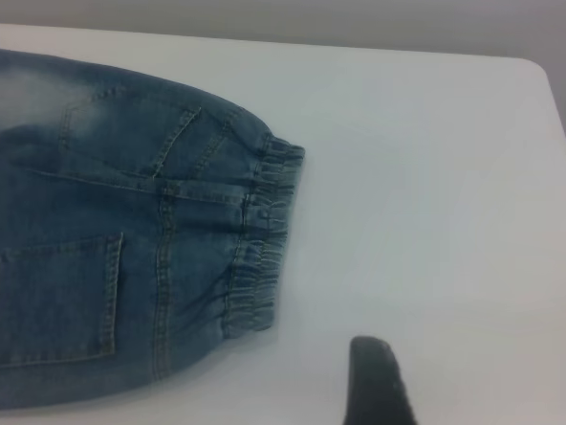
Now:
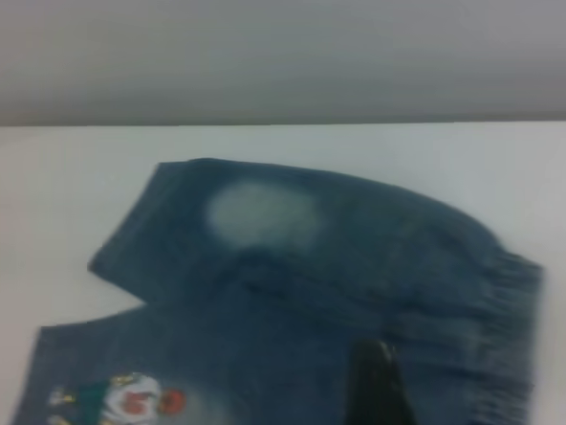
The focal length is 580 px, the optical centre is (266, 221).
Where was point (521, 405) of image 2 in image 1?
[276, 250]
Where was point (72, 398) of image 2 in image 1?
out of view
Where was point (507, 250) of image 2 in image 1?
[274, 135]
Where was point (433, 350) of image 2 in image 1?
[201, 209]
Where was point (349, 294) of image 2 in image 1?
[122, 168]
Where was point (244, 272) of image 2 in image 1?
[7, 150]
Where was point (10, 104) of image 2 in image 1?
out of view
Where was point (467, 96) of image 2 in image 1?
[247, 23]
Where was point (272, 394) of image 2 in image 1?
[30, 258]
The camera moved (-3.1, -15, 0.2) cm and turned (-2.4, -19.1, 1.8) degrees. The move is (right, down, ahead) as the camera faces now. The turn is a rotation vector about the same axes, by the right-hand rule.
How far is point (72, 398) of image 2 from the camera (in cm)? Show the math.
In image 1: out of view, so can't triangulate
Depth by eye ≈ 62.1 cm
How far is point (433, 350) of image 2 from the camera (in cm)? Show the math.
In image 1: (201, 209)
Lens distortion: small
With the camera's turn undone = (201, 209) rotated by (2.4, 19.1, -1.8) degrees = (396, 183)
Shift in y = 183 - 350 = -167 px
Pixels from centre = 183 - 221 = -38 px
Depth = (focal length · move down - pixels from centre · move ahead) / shift = (580 · (-15) - (-38) · 0.2) / (-167) = (-8700 - (-7.6)) / (-167) = -8692.4 / (-167) = 52.1 cm
